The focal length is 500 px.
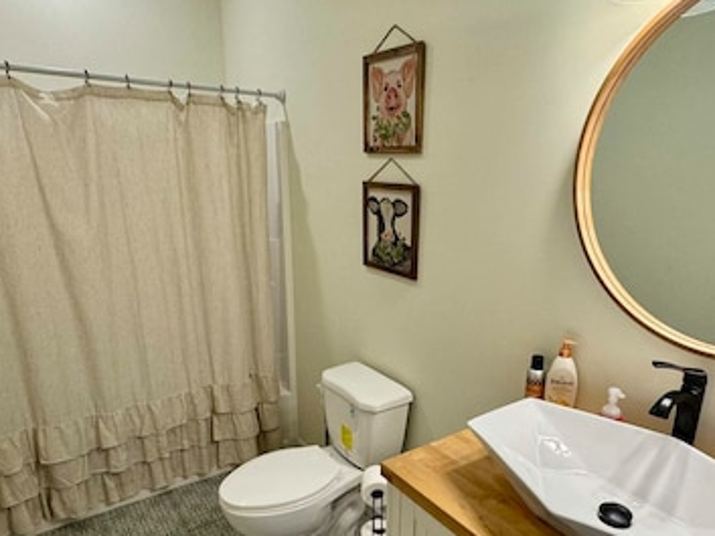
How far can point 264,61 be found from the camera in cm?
252

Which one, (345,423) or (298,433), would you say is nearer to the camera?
(345,423)

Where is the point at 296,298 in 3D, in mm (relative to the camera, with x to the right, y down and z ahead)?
(-292, 173, 2554)

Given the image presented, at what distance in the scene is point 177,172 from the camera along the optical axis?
2218 mm

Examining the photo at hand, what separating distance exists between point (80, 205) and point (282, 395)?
129 centimetres

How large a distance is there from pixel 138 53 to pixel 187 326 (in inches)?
54.5

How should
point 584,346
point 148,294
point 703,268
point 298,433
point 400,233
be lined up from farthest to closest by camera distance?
point 298,433 → point 148,294 → point 400,233 → point 584,346 → point 703,268

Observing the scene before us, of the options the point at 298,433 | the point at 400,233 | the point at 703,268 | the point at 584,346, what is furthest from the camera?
the point at 298,433

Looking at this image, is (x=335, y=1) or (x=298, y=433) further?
(x=298, y=433)

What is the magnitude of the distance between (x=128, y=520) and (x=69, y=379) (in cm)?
68

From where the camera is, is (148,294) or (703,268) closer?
(703,268)

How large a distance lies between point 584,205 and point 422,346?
777 millimetres

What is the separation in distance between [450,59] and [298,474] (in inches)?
57.2

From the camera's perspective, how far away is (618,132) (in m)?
1.19

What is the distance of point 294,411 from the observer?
2.68 meters

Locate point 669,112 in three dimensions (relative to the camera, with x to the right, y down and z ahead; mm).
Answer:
(691, -334, 1115)

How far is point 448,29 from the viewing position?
61.8 inches

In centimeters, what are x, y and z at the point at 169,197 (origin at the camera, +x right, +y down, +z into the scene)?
(-77, -27, 221)

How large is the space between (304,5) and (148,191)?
38.2 inches

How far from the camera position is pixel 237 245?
7.86 ft

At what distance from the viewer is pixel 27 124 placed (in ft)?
6.38

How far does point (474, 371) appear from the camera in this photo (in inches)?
62.4

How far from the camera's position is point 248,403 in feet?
8.13
